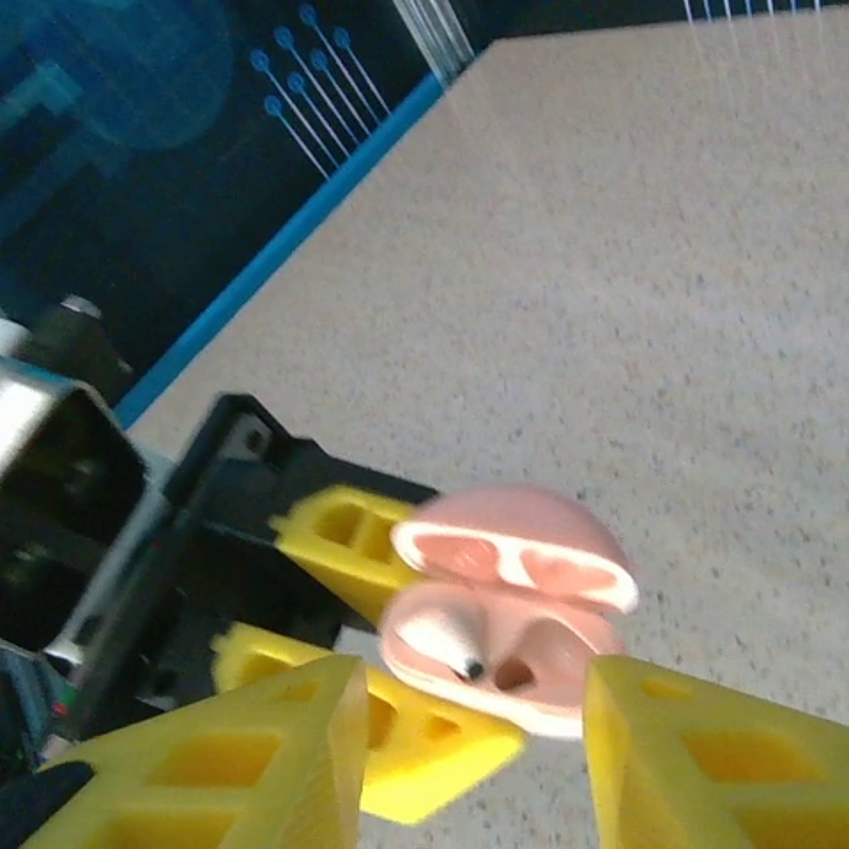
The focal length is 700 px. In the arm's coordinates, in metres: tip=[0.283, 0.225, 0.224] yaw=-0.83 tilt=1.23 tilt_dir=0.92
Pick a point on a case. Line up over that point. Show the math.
Case: at (506, 621)
Going straight down, the gripper lands: below the picture
Error right in the picture ≈ -0.008 m
Error up in the picture ≈ 0.024 m
Picture right, in the arm's axes = (cos(yaw), sin(yaw)) = (cos(-0.83), sin(-0.83)) = (0.675, -0.738)
Picture up, in the arm's axes = (-sin(yaw), cos(yaw)) = (0.738, 0.675)
Move = error right × picture right + error up × picture up = -0.008 × (0.675, -0.738) + 0.024 × (0.738, 0.675) = (0.012, 0.022) m
Goal = tip + move = (0.283, 0.225) + (0.012, 0.022) = (0.295, 0.247) m
Length of the move = √(0.012² + 0.022²) = 0.025 m
Lined up to begin with (within 0.02 m)? 0.025 ≥ 0.02, so no
